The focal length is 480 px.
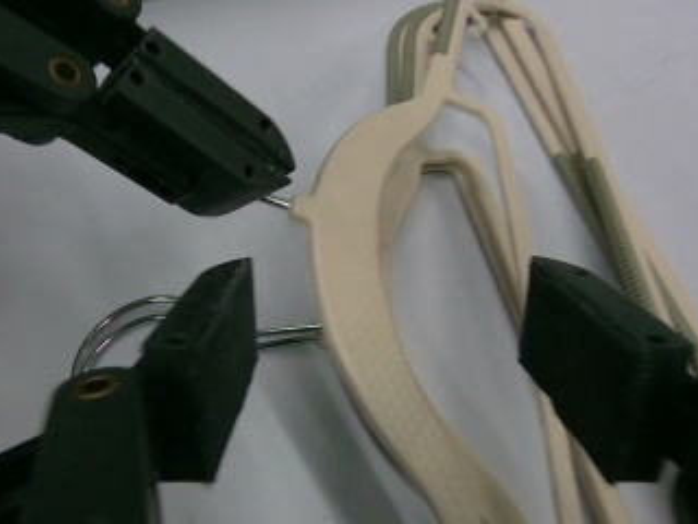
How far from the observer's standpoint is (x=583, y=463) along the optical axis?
0.143 m

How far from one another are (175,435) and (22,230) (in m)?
0.152

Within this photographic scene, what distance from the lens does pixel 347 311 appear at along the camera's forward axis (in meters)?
0.113

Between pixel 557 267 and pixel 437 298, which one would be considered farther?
pixel 437 298

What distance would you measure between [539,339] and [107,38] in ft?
0.340

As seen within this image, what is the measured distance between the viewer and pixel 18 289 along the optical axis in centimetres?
16.2

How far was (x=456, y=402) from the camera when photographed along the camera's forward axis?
0.151 meters

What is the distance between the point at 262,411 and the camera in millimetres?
145

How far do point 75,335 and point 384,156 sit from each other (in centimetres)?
11.5

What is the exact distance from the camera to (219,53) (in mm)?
247

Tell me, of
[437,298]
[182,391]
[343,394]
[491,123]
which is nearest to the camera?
[182,391]

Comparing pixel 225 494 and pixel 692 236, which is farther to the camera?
pixel 692 236

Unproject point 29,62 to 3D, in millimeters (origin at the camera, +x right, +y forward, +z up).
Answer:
(-50, 74, 31)

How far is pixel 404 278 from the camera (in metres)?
0.177

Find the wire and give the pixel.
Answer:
(278, 201)

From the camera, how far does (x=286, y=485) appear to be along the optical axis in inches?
5.27

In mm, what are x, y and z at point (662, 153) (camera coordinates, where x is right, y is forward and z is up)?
(153, 230, 53)

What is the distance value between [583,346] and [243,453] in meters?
0.100
